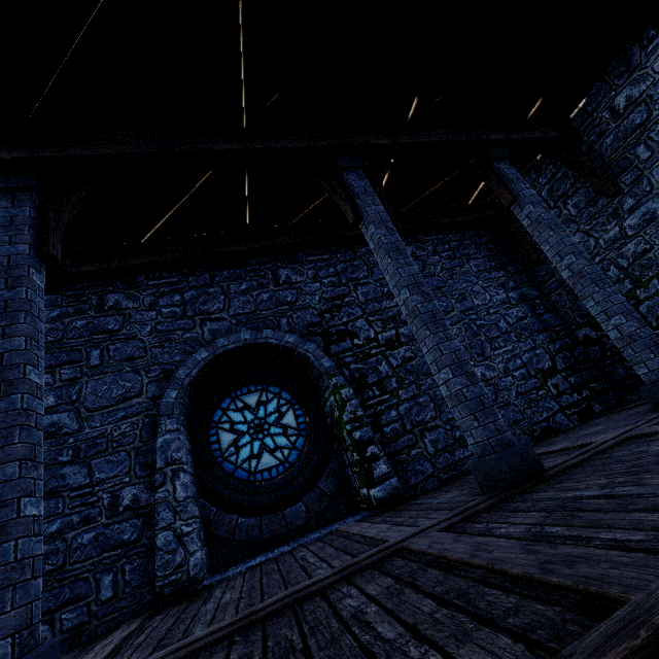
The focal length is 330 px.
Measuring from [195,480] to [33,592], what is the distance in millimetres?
3547

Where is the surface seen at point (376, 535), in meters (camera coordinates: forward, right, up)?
(3.61, 0.51, -2.26)

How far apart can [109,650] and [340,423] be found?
416 centimetres

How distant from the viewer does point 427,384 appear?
7.02m

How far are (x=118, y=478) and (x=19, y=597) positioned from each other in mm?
2961

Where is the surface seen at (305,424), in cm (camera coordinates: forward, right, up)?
(726, -53, -210)

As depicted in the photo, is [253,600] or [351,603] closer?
[351,603]

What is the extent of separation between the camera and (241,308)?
7.06 m

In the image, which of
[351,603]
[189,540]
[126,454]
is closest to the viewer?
[351,603]

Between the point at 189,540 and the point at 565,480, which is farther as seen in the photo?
the point at 189,540

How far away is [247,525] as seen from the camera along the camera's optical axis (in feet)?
19.5

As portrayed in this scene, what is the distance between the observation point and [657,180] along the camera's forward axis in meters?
6.30

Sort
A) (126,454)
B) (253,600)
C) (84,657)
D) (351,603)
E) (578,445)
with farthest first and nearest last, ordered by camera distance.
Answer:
(126,454), (578,445), (84,657), (253,600), (351,603)

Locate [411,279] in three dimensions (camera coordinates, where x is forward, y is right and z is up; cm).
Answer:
(461, 115, 70)

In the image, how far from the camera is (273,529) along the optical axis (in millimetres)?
5980

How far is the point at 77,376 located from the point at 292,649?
590 centimetres

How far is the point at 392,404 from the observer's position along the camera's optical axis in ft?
21.8

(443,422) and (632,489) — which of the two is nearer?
(632,489)

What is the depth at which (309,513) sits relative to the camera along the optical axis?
6.21 metres

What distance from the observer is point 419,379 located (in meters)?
7.04

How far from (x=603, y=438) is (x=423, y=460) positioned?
2.89 m

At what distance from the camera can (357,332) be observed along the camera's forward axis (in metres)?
7.32

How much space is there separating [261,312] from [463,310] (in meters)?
4.94
